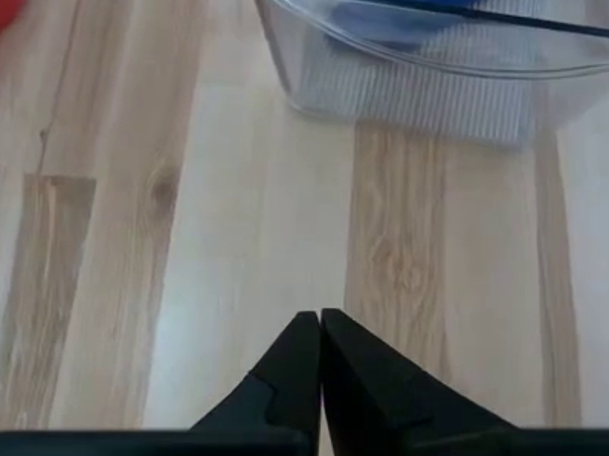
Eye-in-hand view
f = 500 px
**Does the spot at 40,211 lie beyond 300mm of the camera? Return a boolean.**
False

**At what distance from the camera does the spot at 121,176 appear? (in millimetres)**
253mm

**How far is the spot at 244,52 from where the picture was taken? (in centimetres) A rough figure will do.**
27cm

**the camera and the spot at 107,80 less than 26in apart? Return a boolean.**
True

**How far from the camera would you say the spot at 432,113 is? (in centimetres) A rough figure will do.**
26cm

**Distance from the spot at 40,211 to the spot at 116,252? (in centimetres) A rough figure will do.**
5cm

